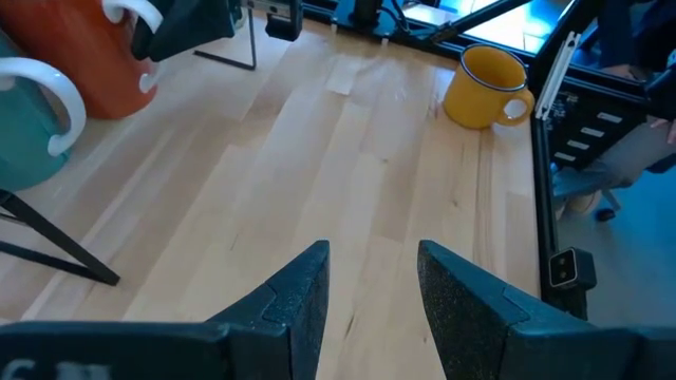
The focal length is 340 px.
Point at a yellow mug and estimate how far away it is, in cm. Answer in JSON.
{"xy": [484, 87], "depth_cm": 52.6}
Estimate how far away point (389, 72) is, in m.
0.65
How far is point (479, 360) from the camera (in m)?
0.07
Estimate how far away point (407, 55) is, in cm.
69.2
